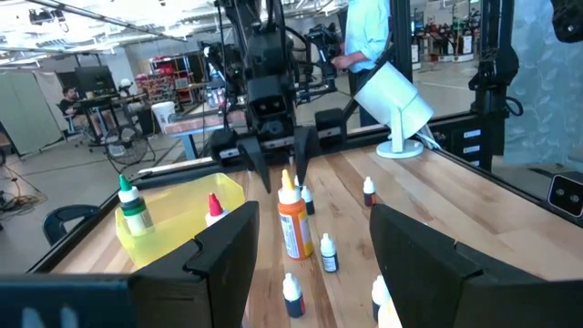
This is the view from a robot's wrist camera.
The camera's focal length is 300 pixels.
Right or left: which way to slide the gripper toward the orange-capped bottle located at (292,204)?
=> Left
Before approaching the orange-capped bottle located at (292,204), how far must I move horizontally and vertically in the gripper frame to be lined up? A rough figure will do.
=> 1cm to the left, 11cm down
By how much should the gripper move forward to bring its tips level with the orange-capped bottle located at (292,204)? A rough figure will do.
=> 23cm
